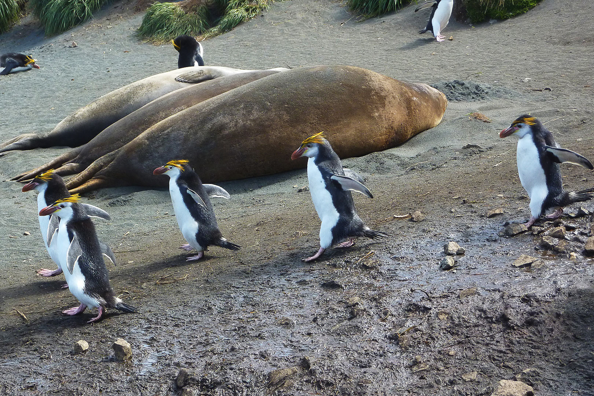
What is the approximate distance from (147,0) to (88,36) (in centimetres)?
221

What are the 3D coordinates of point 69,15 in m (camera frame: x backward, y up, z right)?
(-15.91, 5.42, -6.79)

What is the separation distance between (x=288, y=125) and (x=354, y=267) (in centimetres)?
256

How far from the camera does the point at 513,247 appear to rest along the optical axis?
3.21 m

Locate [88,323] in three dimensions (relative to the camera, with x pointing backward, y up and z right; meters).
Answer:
(-3.07, -0.72, -1.19)

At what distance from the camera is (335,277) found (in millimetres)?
3244

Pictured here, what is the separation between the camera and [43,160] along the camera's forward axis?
6992 mm

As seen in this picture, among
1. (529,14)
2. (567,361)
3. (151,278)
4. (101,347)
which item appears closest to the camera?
(567,361)

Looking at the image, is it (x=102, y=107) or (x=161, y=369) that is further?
(x=102, y=107)

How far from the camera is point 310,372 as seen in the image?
2436 millimetres

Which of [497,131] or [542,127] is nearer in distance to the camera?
[542,127]

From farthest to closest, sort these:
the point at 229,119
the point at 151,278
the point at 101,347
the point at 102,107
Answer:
the point at 102,107, the point at 229,119, the point at 151,278, the point at 101,347

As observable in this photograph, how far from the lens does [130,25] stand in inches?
599

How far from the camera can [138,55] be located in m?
12.9

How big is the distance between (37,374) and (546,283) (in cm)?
261

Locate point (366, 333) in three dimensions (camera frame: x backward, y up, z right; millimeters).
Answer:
(-2656, -673, 346)

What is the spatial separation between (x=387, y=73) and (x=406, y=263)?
248 inches

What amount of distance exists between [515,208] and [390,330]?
169 cm

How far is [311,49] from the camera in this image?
1148 centimetres

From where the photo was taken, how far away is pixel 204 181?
578cm

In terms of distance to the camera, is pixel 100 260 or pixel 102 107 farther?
pixel 102 107

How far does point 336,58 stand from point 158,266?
770cm

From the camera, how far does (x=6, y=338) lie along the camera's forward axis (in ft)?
9.79
